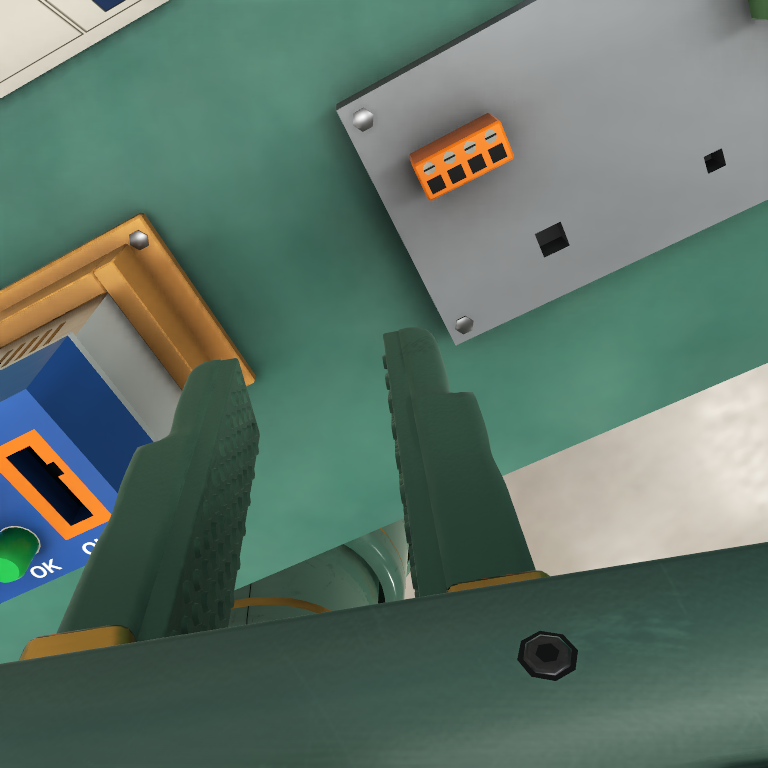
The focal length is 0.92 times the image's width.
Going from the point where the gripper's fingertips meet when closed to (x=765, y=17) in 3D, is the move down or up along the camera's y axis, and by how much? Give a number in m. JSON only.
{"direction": "up", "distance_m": 0.120}

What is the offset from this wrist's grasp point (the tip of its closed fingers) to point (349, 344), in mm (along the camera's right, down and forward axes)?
(-1, -18, 160)

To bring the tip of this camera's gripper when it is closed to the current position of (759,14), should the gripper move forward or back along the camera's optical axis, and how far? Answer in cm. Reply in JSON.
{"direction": "forward", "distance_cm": 8.4}

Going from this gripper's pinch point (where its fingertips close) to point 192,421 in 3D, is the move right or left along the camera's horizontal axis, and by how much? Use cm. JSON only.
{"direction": "left", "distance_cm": 2.0}

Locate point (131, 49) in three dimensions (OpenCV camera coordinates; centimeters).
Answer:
(-8.9, -11.8, 25.1)

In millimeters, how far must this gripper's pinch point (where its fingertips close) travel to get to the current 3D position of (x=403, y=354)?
25

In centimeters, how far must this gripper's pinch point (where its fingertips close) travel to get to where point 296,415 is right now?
17.9

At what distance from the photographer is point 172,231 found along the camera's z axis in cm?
28.3

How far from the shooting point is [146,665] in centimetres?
6.3

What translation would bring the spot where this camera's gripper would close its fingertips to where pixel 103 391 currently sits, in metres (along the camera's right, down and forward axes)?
(-0.076, 0.002, 0.076)

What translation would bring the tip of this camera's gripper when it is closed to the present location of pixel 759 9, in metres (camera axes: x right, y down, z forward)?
(0.138, -0.124, 0.083)

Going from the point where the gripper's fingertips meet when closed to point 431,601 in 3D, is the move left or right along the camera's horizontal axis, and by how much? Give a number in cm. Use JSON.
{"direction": "right", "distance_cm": 1.8}

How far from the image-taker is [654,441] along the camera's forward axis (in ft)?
4.569

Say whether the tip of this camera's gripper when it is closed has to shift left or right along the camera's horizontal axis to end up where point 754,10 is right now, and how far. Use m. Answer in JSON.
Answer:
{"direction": "right", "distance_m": 0.138}

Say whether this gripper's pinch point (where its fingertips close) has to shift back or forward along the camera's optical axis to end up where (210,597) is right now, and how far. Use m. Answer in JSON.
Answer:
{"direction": "back", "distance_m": 0.051}

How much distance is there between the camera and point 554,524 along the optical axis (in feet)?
4.864

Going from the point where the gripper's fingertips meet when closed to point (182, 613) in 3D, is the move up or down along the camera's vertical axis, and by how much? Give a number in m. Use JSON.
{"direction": "down", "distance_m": 0.029}
